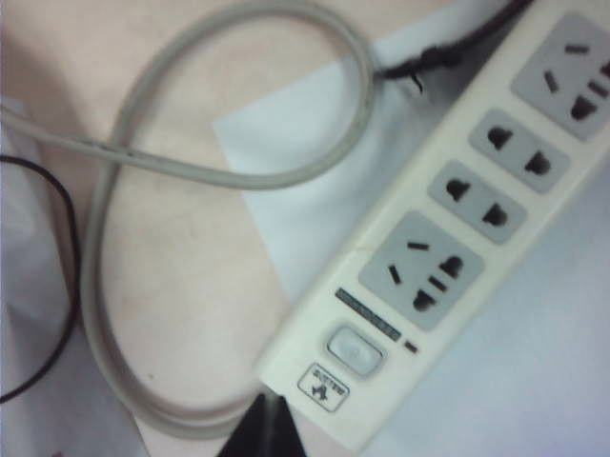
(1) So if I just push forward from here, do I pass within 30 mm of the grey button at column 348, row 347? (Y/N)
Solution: N
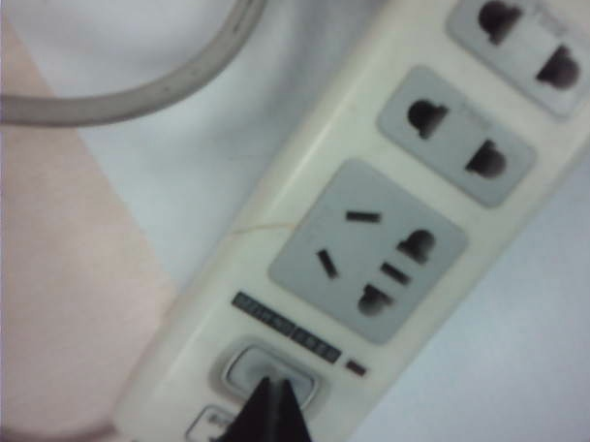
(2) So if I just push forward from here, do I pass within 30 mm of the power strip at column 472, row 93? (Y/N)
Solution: N
